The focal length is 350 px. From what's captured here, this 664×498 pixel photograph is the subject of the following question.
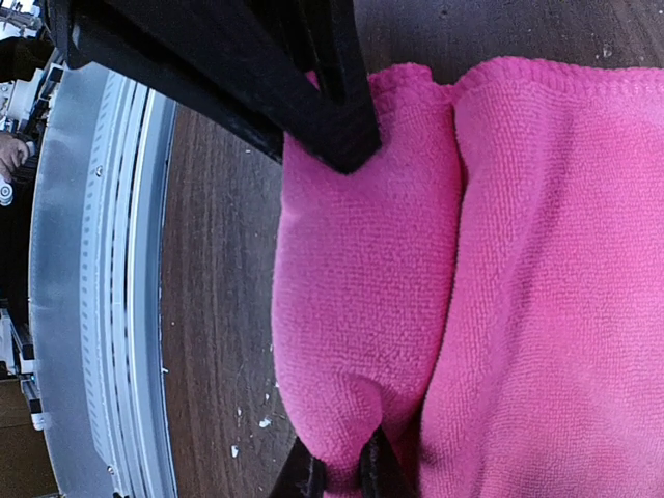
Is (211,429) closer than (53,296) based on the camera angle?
Yes

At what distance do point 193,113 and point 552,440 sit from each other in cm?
22.1

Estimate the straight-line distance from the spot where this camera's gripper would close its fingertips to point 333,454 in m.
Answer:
0.024

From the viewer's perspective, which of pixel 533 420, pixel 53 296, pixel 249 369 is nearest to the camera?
pixel 533 420

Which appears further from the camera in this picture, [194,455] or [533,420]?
[194,455]

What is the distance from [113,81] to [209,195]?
0.761 feet

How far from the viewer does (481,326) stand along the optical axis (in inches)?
2.87

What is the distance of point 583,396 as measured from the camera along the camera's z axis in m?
0.067

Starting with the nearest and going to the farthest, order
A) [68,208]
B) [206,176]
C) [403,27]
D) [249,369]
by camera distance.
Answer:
[403,27]
[249,369]
[206,176]
[68,208]

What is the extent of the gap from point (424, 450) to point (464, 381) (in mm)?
22

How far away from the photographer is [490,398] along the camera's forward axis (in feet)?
0.247

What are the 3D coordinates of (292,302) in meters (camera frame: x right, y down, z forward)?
(-0.010, 0.013, 0.080)

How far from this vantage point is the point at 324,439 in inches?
2.79

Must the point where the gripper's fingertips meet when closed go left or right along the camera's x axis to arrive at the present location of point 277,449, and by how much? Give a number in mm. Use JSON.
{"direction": "left", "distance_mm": 28}

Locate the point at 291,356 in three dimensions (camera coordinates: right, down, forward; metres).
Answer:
(-0.011, 0.025, 0.078)

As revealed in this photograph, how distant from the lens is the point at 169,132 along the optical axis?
20.0cm

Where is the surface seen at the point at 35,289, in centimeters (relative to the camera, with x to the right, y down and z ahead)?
(-54.3, 7.8, 47.0)

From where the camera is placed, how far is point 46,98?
1.751 ft

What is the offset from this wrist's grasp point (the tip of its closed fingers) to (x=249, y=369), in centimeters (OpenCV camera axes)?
(-4.0, 0.0, 5.3)

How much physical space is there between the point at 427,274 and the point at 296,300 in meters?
0.030

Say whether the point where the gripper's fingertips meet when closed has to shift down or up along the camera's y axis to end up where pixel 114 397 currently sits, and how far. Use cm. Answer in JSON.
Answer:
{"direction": "down", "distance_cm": 7.0}

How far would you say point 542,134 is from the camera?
7.0 centimetres

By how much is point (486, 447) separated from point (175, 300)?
167mm

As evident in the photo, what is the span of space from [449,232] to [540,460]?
0.065 metres

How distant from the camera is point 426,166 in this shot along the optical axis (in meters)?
0.078

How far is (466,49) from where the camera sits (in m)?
0.101

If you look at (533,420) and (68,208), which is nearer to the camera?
(533,420)
